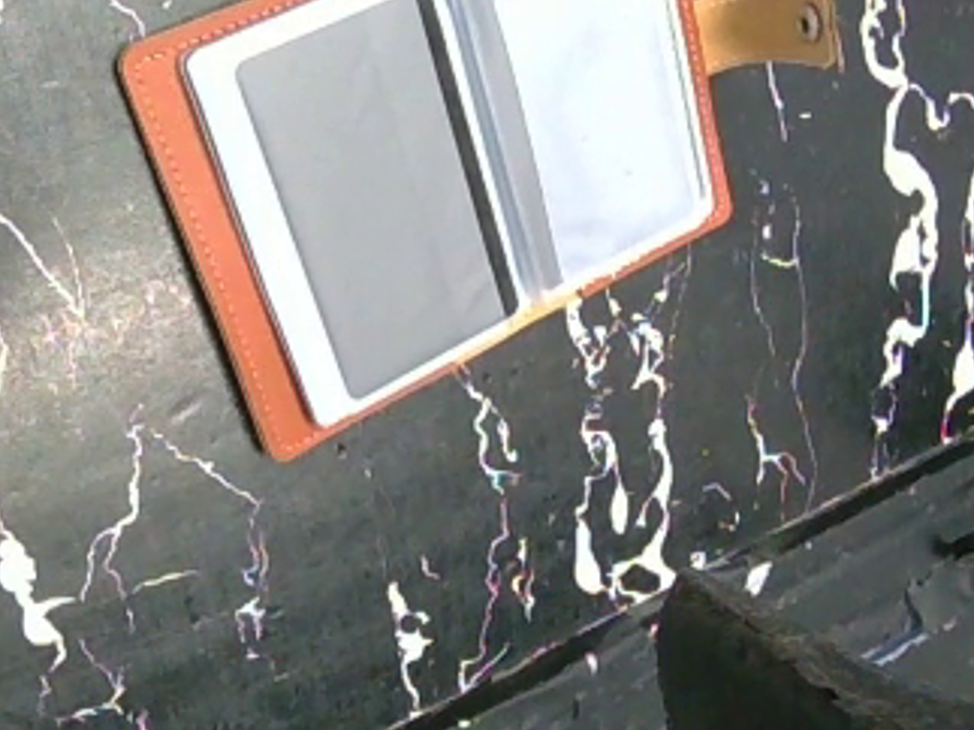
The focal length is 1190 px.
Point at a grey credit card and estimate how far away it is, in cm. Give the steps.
Pixel: (354, 104)
Opposite edges: (330, 26), (445, 350)
Span in pixels = √((445 − 330)² + (350 − 26)²) = 344 px
Physical span ≈ 8.3 cm
Distance from the camera = focal length × physical span / span in pixels = 1190 × 8.3 / 344 = 28.7 cm
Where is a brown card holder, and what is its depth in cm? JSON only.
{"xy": [776, 22], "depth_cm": 31.3}
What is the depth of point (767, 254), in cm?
36.3
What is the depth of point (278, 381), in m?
0.29
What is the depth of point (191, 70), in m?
0.26
